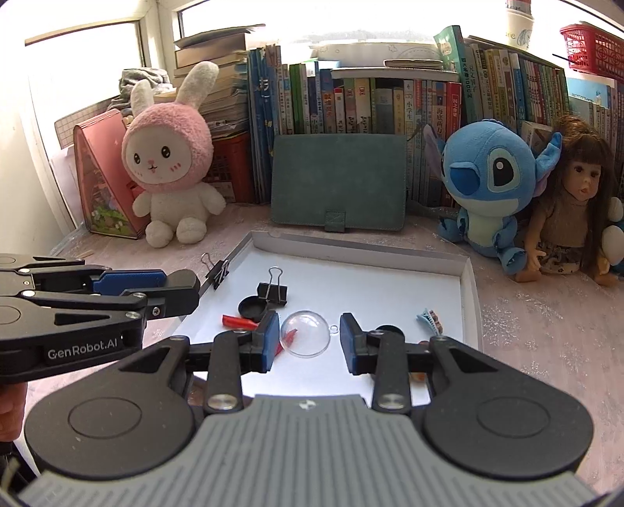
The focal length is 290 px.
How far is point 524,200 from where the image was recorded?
0.922ft

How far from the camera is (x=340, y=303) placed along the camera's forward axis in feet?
1.071

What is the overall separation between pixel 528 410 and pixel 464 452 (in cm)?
2.1

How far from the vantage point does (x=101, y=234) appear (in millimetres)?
520

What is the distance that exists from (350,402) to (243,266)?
34.8 centimetres

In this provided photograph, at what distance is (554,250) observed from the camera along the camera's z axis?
320 millimetres

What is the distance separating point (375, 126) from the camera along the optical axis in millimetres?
449

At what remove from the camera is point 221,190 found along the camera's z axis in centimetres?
54.6

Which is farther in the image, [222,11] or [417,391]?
[222,11]

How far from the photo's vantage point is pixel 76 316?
8.6cm

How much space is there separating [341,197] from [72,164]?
602 mm

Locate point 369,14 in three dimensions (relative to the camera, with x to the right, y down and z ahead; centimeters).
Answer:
(13.8, -52.2, 48.3)

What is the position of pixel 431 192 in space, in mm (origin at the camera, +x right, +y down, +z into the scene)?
(218, -99, 476)

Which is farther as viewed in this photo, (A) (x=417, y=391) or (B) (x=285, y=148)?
(B) (x=285, y=148)

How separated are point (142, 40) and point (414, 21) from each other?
0.722m

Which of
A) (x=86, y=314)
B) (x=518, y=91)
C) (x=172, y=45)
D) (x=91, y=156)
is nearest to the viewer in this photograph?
(x=86, y=314)

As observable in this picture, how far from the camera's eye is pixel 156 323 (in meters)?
0.316

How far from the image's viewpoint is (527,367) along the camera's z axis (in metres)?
0.219

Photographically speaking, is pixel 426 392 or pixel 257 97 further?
pixel 257 97

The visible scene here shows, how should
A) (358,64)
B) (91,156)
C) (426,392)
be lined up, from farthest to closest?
(358,64)
(91,156)
(426,392)

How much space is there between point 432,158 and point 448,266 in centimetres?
18.3

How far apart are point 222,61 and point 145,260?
37.5 cm

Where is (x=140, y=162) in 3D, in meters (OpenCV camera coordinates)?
(-0.262, -0.135, 0.386)
